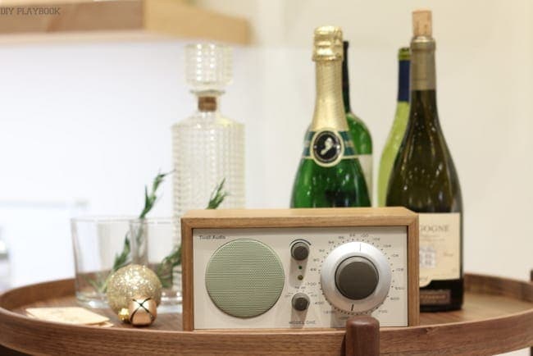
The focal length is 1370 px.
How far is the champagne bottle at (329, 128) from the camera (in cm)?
148.9
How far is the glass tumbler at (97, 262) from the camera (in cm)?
151.4
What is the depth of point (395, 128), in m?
1.690
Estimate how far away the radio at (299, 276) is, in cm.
128.4
